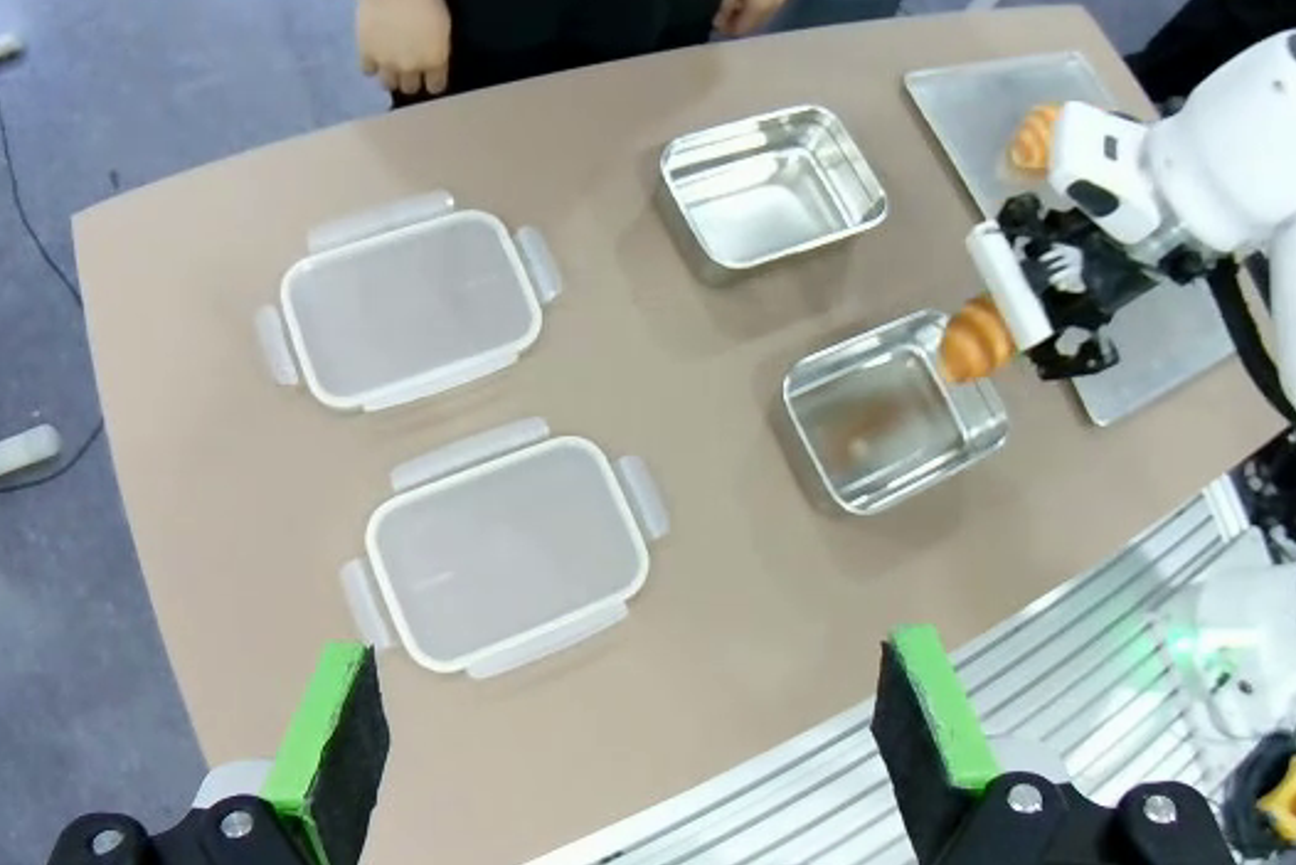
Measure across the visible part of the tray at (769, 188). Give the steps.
Actual size ≈ 12.2 cm
Edge pixels: (744, 122), (792, 254)
Apparent size = √((792 − 744)² + (254 − 122)²) = 140 px
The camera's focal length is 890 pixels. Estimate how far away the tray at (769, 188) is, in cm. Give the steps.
Distance from the camera = focal length × actual size / apparent size = 890 × 12.2 / 140 = 77.6 cm
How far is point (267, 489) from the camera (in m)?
0.607
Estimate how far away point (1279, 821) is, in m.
0.787
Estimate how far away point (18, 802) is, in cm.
115.6
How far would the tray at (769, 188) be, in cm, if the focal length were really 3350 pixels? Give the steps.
Distance from the camera = focal length × actual size / apparent size = 3350 × 12.2 / 140 = 291.9 cm
